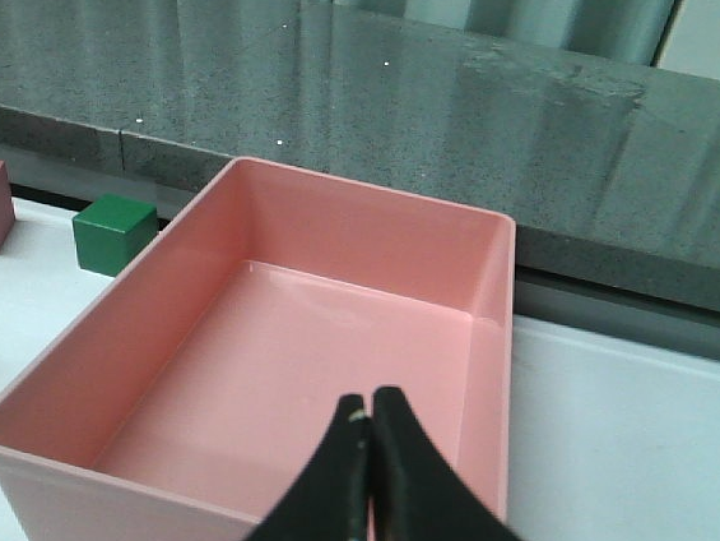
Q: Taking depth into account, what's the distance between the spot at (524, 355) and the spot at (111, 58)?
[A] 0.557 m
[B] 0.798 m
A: [A]
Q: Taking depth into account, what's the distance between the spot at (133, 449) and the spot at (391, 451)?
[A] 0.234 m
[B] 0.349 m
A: [B]
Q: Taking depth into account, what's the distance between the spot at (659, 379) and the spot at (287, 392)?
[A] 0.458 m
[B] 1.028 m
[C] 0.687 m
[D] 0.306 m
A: [D]
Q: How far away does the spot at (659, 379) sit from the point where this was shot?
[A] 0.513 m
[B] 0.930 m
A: [A]
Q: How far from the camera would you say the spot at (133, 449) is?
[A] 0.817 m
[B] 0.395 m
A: [B]
